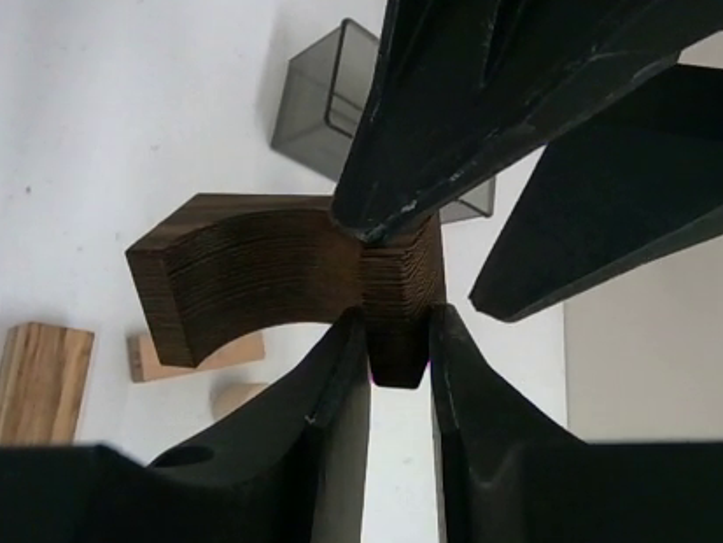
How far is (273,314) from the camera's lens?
0.534ft

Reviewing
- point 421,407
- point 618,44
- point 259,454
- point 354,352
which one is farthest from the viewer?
point 421,407

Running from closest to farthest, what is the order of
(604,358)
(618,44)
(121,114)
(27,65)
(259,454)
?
1. (259,454)
2. (618,44)
3. (27,65)
4. (121,114)
5. (604,358)

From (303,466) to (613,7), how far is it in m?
0.080

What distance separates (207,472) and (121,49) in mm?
380

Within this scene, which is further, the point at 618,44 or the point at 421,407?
the point at 421,407

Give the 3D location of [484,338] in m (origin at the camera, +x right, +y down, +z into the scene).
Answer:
(0.102, 0.056, 0.570)

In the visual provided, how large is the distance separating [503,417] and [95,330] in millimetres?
321

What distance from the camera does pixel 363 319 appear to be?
0.138 meters

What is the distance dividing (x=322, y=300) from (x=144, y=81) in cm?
29.5

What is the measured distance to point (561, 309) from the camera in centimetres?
65.3

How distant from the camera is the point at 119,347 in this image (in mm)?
375

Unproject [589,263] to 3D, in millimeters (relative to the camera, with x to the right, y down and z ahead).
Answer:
(54, -2, 159)

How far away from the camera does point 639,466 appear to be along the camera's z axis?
0.107 ft

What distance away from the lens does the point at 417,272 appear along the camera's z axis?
0.138m

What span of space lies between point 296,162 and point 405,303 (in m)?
0.349

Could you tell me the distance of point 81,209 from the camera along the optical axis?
14.65 inches

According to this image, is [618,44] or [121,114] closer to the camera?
[618,44]

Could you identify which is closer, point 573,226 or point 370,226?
point 370,226

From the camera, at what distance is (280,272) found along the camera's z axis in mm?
158

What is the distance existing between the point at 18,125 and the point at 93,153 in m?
0.038

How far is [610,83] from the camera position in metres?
0.104

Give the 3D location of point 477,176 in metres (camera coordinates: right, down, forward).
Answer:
(0.020, -0.016, 0.117)
